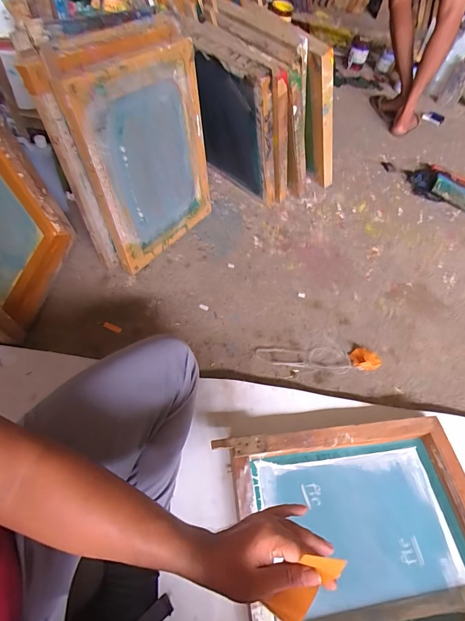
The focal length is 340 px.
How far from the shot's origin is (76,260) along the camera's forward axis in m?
0.92

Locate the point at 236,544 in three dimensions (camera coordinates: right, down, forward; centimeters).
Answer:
(0.4, 25.4, 37.0)

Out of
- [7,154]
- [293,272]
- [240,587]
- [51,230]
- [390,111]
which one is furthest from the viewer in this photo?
[390,111]

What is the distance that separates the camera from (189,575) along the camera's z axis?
37.3 cm

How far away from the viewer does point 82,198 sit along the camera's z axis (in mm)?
772

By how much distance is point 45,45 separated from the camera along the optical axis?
0.63 m

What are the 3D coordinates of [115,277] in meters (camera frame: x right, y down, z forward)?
(-0.317, -0.090, 0.923)

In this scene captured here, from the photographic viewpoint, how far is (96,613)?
48.2 cm

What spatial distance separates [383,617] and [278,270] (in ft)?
2.53

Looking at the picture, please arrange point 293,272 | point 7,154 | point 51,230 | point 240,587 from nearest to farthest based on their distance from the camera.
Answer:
point 240,587 → point 7,154 → point 51,230 → point 293,272

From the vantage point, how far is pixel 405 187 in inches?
51.98

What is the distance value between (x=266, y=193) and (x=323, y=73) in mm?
338

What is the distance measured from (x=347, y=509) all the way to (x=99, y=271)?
80.9 centimetres

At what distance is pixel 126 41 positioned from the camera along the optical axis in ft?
2.25

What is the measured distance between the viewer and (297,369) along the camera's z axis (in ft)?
2.72

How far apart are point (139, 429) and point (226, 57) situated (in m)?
0.86

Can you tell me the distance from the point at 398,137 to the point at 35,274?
1548mm

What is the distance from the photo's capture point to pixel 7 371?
72.3 centimetres

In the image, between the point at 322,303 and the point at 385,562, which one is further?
the point at 322,303

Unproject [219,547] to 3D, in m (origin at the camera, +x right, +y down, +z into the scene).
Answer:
(-0.014, 0.260, 0.373)

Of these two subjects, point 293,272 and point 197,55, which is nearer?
point 197,55

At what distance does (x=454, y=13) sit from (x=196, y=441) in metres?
1.68

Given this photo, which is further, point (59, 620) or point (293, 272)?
point (293, 272)
